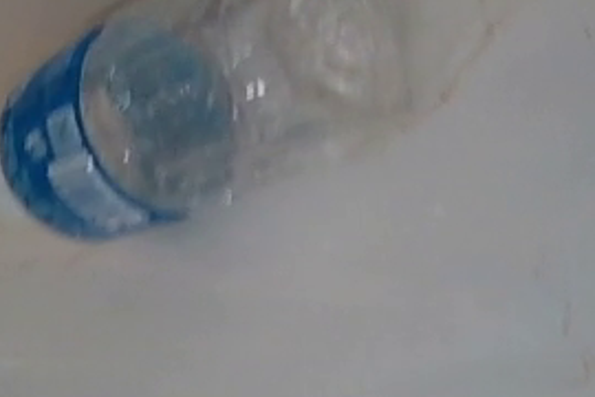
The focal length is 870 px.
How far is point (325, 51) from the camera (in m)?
0.233
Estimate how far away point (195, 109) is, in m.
0.258
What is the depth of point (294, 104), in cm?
24.7
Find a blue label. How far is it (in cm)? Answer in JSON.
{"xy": [53, 173], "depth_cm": 25.9}
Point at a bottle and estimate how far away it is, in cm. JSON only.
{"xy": [241, 76], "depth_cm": 24.3}
